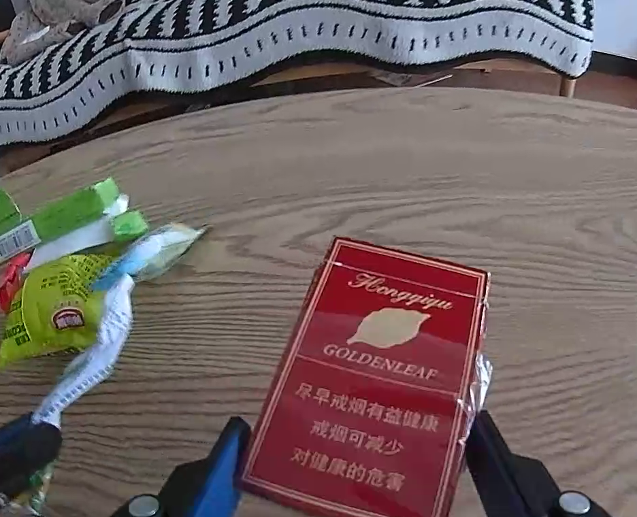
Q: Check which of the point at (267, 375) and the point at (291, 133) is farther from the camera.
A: the point at (291, 133)
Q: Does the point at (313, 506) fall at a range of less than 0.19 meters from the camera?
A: yes
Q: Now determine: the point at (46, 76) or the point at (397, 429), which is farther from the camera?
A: the point at (46, 76)
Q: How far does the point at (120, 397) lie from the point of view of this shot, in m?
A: 0.193 meters
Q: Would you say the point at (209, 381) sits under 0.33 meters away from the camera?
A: yes
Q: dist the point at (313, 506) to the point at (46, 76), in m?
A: 1.090 meters
